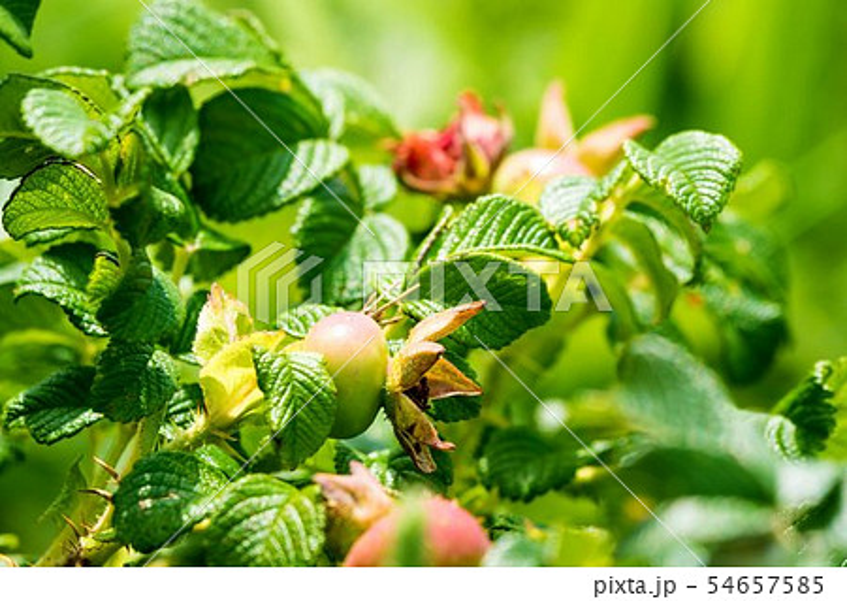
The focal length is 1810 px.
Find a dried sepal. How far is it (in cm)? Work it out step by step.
Pixel: (352, 503)
Edge pixels: (339, 554), (362, 466)
Apparent span = √((362 - 339)² + (554 - 466)²) = 91 px
Actual span ≈ 1.6 cm
Distance = focal length · actual span / apparent span = 1810 · 1.6 / 91 = 31.8 cm
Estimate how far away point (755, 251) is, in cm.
47.8
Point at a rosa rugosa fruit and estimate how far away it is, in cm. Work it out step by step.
Pixel: (435, 534)
Edge pixels: (351, 549), (484, 532)
Apparent span = √((484 - 351)² + (549 - 532)²) = 134 px
Actual span ≈ 2.3 cm
Distance = focal length · actual span / apparent span = 1810 · 2.3 / 134 = 31.1 cm
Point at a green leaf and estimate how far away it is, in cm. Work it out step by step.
Pixel: (693, 406)
Edge pixels: (620, 362), (776, 456)
Apparent span = √((776 - 620)² + (456 - 362)²) = 182 px
Actual span ≈ 3.8 cm
Distance = focal length · actual span / apparent span = 1810 · 3.8 / 182 = 37.8 cm
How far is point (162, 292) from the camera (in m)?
0.351
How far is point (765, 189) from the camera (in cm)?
51.9
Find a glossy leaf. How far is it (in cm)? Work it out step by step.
Pixel: (266, 524)
Edge pixels: (204, 534), (324, 522)
Apparent span = √((324 - 204)² + (534 - 522)²) = 121 px
Actual span ≈ 2.1 cm
Distance = focal length · actual span / apparent span = 1810 · 2.1 / 121 = 31.4 cm
